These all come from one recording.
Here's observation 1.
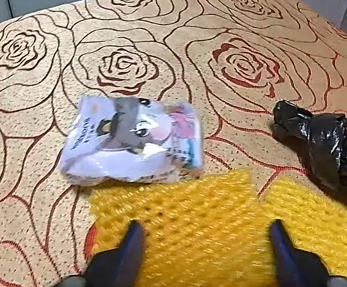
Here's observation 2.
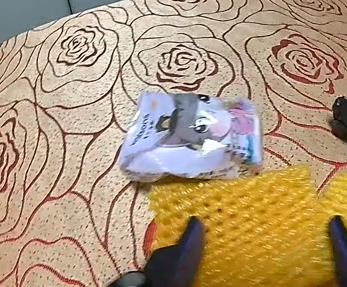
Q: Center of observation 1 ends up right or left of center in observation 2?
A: Right.
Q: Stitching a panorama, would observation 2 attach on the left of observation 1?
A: Yes.
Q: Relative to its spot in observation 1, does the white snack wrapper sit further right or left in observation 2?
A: Right.
